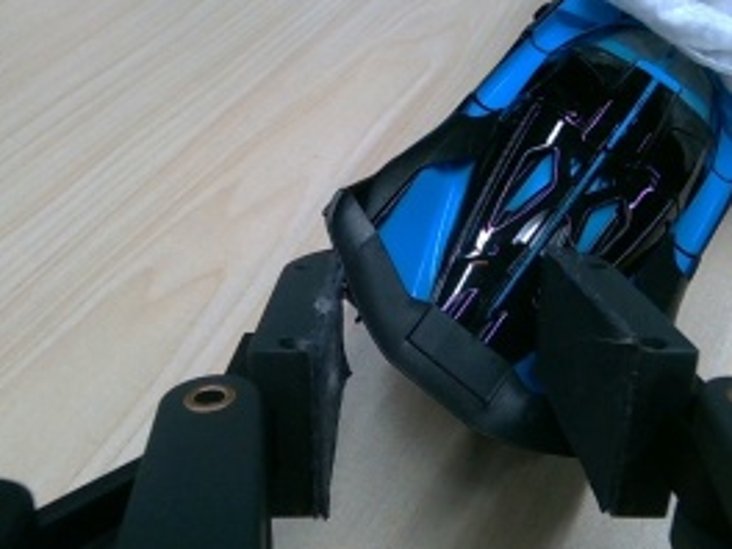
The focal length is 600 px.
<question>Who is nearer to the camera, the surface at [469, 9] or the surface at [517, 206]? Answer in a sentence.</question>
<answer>Pretty sure it's the surface at [517, 206].</answer>
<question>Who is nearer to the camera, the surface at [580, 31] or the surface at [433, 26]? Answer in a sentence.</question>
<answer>Pretty sure it's the surface at [580, 31].</answer>
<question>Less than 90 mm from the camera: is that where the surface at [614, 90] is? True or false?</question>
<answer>false</answer>
